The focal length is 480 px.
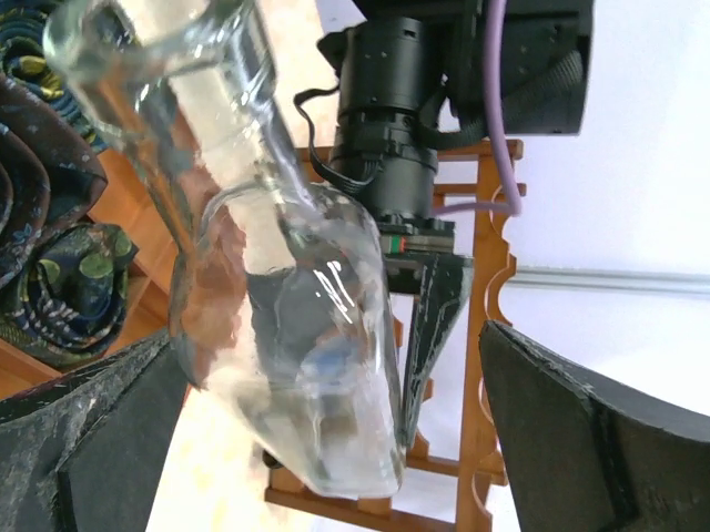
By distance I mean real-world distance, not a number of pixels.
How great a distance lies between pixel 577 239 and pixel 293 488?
64.0cm

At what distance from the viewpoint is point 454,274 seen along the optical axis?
20.4 centimetres

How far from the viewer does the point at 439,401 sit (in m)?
0.821

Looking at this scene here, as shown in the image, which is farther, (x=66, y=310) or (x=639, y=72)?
(x=639, y=72)

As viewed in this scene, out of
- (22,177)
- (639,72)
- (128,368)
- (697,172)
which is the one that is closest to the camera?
(128,368)

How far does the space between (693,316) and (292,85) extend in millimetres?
775

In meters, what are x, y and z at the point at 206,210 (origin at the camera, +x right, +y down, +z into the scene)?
(-0.028, -0.011, 0.091)

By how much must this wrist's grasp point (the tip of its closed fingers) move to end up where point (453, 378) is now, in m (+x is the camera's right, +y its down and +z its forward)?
(0.178, 0.176, 0.693)

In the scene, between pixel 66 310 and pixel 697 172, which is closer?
pixel 66 310

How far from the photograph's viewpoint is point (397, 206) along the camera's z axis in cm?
23.9

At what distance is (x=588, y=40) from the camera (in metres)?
0.219

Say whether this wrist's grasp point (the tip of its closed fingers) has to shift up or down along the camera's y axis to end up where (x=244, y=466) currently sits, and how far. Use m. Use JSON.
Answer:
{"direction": "down", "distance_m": 0.201}

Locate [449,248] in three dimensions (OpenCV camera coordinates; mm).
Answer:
(43, -8, 218)

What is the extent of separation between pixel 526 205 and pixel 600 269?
20.3 cm

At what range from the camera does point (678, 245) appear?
812 mm

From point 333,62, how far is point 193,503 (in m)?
0.409

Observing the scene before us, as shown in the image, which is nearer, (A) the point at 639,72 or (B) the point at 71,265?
(B) the point at 71,265

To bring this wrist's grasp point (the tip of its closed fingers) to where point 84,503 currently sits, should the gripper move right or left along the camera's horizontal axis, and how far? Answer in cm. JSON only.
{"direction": "left", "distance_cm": 4.4}

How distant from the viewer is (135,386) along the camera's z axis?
0.107 metres

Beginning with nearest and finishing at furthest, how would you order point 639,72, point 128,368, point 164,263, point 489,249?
1. point 128,368
2. point 164,263
3. point 489,249
4. point 639,72

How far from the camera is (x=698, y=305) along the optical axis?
0.843 meters

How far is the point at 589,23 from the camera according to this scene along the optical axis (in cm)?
22.0

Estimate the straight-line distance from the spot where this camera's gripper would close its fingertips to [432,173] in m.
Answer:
0.135

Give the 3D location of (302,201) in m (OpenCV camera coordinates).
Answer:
(-0.011, -0.014, 0.102)

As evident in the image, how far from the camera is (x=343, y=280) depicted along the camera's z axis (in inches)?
4.23

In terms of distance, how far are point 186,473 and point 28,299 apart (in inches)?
10.69

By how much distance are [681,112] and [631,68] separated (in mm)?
98
